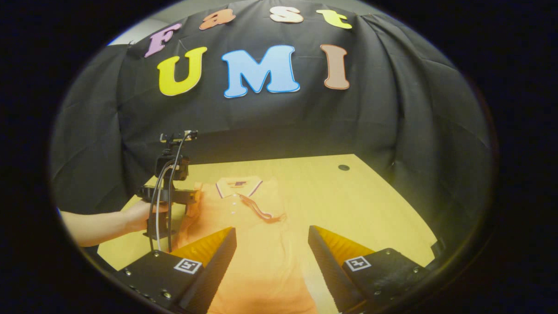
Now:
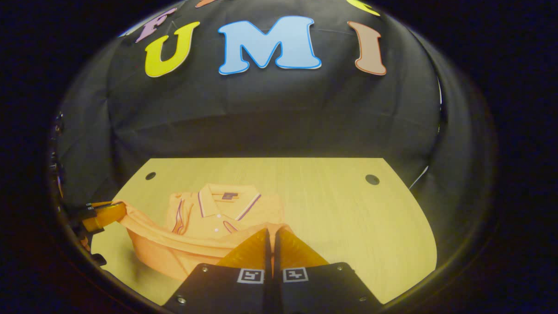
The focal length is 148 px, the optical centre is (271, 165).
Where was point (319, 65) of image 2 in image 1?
[298, 88]
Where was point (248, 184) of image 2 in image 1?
[252, 175]
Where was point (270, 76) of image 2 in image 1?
[263, 98]
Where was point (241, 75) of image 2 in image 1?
[241, 97]
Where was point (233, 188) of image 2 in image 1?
[242, 179]
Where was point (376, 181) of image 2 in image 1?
[346, 168]
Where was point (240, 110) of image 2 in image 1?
[241, 125]
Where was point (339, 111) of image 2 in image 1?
[314, 121]
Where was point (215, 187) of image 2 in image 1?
[228, 179]
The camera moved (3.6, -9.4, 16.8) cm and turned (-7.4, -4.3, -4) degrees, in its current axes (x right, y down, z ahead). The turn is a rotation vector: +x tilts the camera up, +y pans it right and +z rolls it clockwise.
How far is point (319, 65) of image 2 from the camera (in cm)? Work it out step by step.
In image 1: (298, 88)
Lens distortion: too large to triangulate
Depth ≈ 37.2 cm
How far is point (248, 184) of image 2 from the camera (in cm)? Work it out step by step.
In image 1: (252, 175)
Lens distortion: small
Without the rotation = (252, 175) rotated by (7.4, 4.3, 4) degrees = (263, 155)
Shift in y = 155 - 184 = -29 px
Pixels from centre = 155 - 165 = -10 px
Depth = (focal length · move down - pixels from centre · move ahead) / shift = (148 · (-9.4) - (-10) · 16.8) / (-29) = (-1391.2 - (-168)) / (-29) = -1223.2 / (-29) = 42.2 cm
